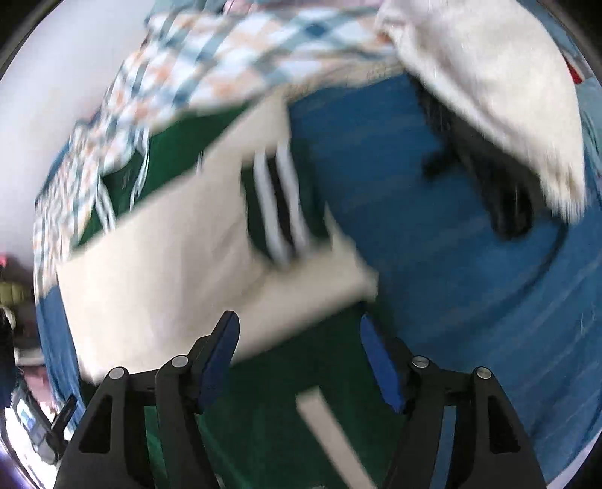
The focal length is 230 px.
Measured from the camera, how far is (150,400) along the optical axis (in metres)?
0.06

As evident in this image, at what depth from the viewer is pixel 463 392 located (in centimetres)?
5.5

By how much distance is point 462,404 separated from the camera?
5.4 cm

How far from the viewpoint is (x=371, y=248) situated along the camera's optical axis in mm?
158

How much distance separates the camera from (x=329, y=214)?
170 mm

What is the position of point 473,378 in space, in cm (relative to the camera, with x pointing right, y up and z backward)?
(6.3, -4.4, -5.7)

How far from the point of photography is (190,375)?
64 mm

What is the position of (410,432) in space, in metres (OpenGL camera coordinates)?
(0.028, -0.045, -0.041)

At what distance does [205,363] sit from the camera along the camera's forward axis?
0.236 ft

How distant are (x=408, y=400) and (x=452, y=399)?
2.1 centimetres

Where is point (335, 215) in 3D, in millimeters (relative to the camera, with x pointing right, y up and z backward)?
(27, 29, -169)

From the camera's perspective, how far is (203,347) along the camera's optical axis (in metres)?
0.08

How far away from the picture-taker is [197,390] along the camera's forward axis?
0.193 feet
